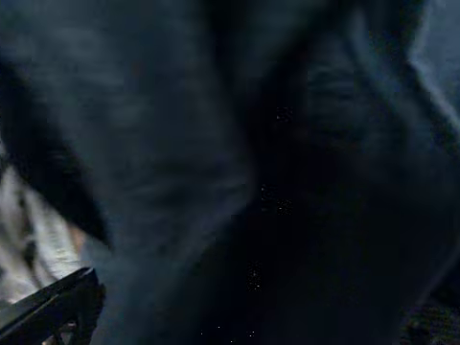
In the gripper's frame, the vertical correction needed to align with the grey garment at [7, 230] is 11.5 cm down.
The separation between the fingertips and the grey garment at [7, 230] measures 32.8 cm.
